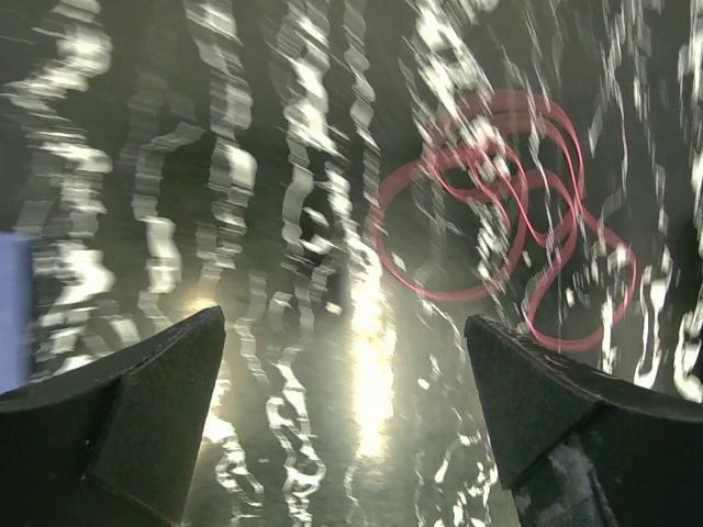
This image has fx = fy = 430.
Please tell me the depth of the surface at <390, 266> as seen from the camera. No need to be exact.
32 centimeters.

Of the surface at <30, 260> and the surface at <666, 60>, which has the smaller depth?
The surface at <30, 260>.

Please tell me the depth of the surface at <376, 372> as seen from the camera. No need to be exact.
32 centimeters.

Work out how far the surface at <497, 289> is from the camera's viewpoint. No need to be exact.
33 centimeters.

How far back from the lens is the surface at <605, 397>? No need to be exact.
7 centimeters.

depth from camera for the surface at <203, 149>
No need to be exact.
30 centimeters.

